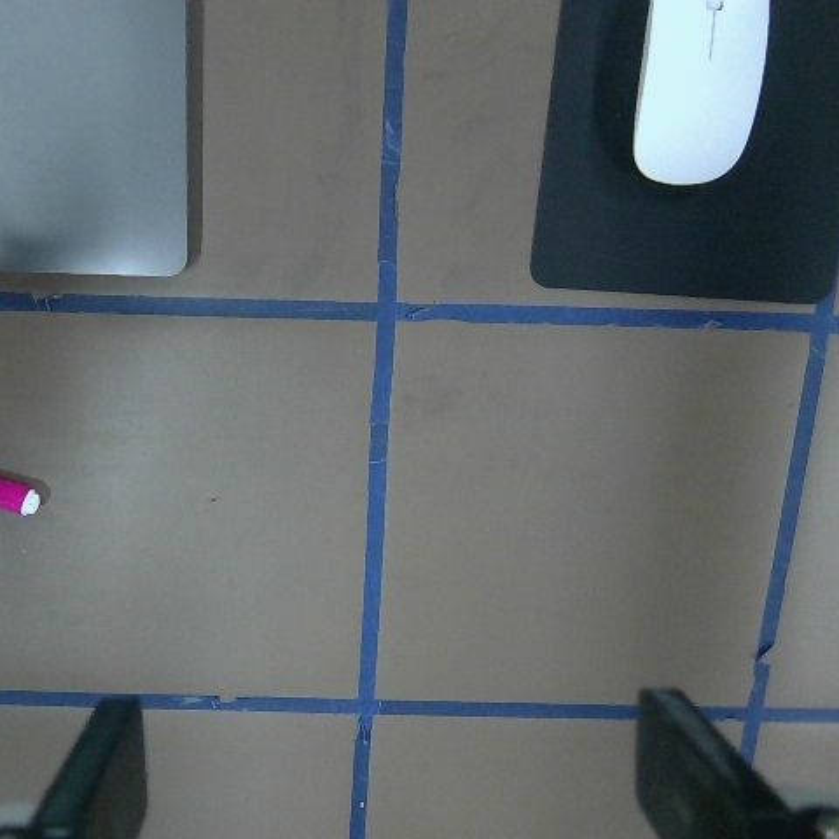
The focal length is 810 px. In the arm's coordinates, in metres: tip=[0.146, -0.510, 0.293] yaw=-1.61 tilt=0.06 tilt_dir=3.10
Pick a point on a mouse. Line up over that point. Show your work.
Mouse: pixel (703, 44)
Spot straight below the gripper: (347, 435)
Error right in the image ≈ 0.174 m
Error up in the image ≈ 0.191 m
Image right, in the arm's axes = (cos(yaw), sin(yaw)) = (cos(-1.61), sin(-1.61)) = (-0.039, -0.999)
Image up, in the arm's axes = (-sin(yaw), cos(yaw)) = (0.999, -0.039)
Move = error right × image right + error up × image up = 0.174 × (-0.039, -0.999) + 0.191 × (0.999, -0.039) = (0.184, -0.181) m
Goal = tip + move = (0.146, -0.510) + (0.184, -0.181) = (0.330, -0.691) m
Distance to move = √(0.184² + (-0.181)²) = 0.258 m
Already lined up (within 0.02 m)? 0.258 ≥ 0.02, so no
